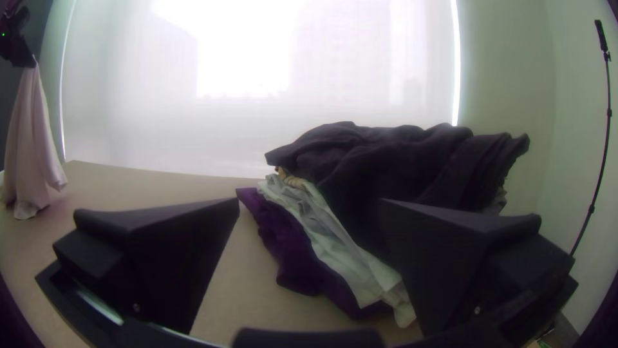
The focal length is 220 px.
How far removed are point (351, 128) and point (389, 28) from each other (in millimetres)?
489

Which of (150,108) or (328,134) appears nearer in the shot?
(328,134)

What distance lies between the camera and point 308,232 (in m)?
0.245

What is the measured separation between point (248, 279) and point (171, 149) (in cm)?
60.3

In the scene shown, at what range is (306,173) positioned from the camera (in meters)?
0.255

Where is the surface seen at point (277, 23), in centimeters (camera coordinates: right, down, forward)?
(-9.8, -37.5, 58.9)

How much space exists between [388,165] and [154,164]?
0.796 meters

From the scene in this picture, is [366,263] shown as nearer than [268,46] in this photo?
Yes

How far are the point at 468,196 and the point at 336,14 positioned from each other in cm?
64.2

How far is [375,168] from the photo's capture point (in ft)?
0.557

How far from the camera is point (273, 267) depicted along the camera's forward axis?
0.816 ft

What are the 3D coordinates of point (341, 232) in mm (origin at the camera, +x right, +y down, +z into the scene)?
(30, 81, 198)

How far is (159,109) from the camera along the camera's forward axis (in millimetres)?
621

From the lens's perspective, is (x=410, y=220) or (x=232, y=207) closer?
(x=410, y=220)

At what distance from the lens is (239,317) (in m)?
0.166

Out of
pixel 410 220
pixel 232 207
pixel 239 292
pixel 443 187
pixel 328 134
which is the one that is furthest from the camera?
pixel 328 134

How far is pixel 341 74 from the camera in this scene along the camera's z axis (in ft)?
2.083

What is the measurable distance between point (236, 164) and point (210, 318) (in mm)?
544

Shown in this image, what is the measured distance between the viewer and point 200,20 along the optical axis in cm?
56.4

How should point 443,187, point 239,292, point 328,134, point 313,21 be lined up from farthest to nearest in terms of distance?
point 313,21
point 328,134
point 239,292
point 443,187

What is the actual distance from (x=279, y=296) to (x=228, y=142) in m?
0.537

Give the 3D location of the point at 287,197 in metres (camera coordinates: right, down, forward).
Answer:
(-0.030, 0.068, 0.297)

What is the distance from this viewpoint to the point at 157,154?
2.138 feet
